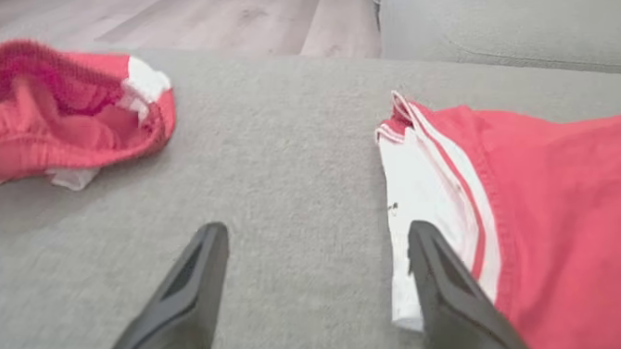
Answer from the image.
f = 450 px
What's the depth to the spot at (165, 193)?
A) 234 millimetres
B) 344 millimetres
A
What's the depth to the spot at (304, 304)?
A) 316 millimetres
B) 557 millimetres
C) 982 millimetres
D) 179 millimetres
D
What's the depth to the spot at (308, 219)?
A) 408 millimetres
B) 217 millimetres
B
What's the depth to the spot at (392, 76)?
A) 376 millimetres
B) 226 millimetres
A
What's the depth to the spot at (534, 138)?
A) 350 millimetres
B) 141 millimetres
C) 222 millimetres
C
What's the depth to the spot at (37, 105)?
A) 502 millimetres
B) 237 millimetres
B
